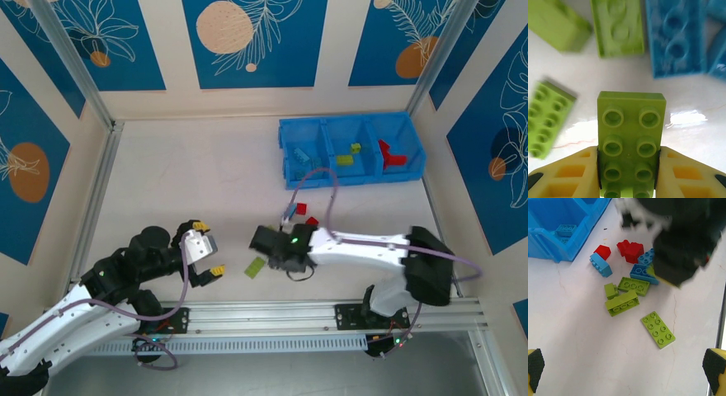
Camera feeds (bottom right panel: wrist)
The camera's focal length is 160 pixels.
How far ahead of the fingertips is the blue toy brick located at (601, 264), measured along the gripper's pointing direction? For the fingertips to be even with the blue toy brick located at (601, 264), the arm must advance 30.3 cm.
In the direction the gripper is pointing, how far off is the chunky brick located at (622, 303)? Only counting the approach direction, the chunky brick located at (622, 303) is forward of the fingertip plane by 20.3 cm.
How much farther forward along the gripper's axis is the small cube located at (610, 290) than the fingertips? Projected onto the approach axis, the distance from the fingertips to the small cube located at (610, 290) comes to 23.5 cm.
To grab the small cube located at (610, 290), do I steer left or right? Horizontally, the small cube located at (610, 290) is offset from the gripper to the left.
